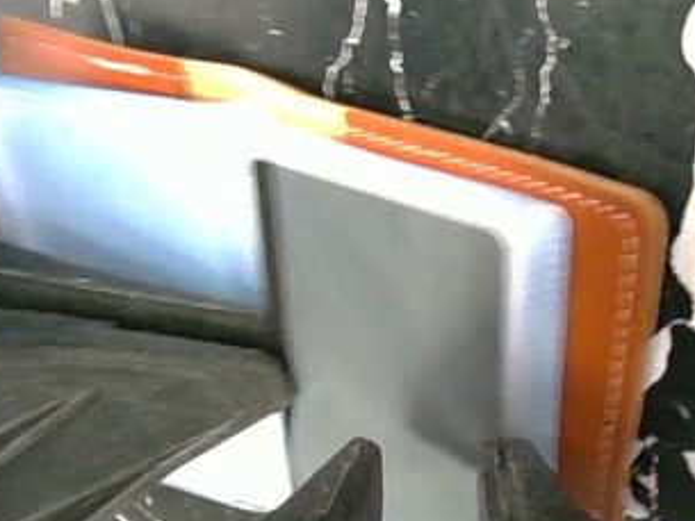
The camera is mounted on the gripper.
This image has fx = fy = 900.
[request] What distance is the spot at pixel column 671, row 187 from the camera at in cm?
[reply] 11.7 cm.
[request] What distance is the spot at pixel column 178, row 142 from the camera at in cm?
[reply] 17.0 cm.
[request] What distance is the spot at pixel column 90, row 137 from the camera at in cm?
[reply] 18.2 cm.
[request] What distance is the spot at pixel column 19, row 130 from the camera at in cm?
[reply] 19.3 cm.
